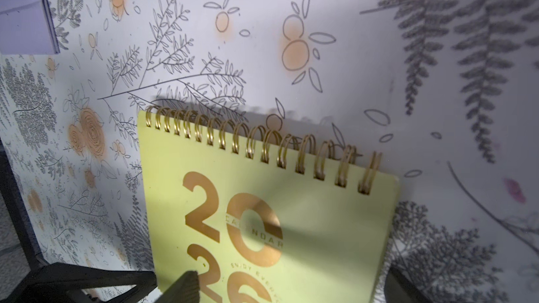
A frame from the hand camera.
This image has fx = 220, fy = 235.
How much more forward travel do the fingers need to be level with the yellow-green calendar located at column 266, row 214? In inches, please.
About 0.8 in, forward only.
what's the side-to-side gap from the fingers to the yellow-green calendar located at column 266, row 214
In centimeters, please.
Should be 1.1 cm left.
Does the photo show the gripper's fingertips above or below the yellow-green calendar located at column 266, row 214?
The gripper's fingertips appear below the yellow-green calendar located at column 266, row 214 in the photo.
